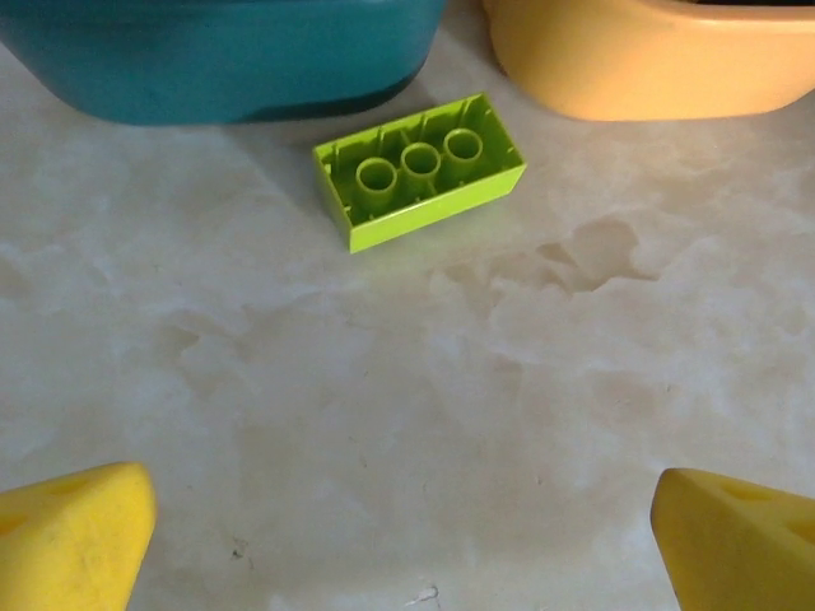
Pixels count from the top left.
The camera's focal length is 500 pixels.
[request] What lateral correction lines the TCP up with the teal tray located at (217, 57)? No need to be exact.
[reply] Left 2 inches.
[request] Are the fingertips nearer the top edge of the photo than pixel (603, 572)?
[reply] Yes.
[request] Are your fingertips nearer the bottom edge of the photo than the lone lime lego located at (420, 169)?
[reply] Yes.
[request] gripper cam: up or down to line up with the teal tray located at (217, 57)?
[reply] Up.
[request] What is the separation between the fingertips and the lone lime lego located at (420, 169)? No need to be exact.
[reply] Approx. 4 inches.
